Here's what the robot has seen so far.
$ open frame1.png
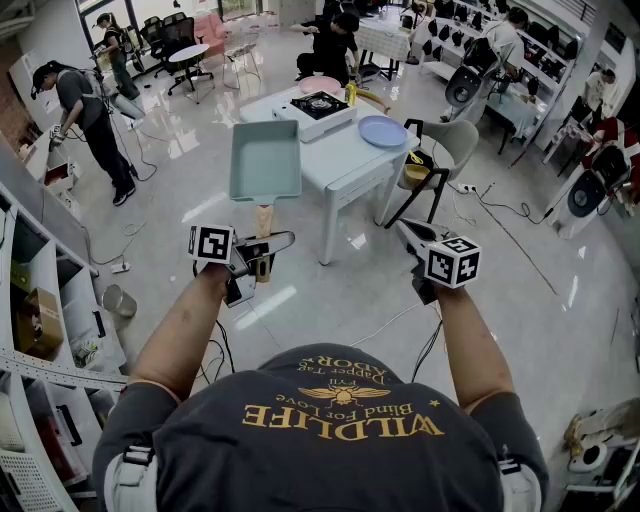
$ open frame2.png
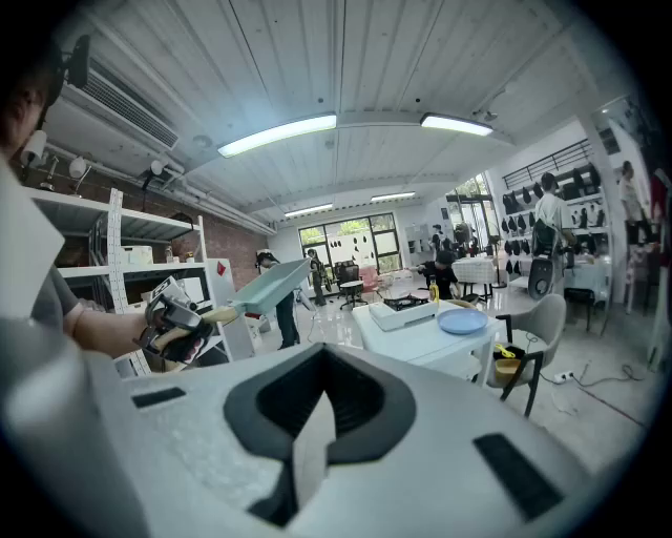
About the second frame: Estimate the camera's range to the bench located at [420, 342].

0.61 m or so.

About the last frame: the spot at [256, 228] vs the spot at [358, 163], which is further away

The more distant is the spot at [256, 228].

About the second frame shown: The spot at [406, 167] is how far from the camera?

3.10 m, roughly.

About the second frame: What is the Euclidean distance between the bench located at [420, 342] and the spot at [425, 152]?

Roughly 3.59 m in a straight line.

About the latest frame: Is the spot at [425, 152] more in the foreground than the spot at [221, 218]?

yes

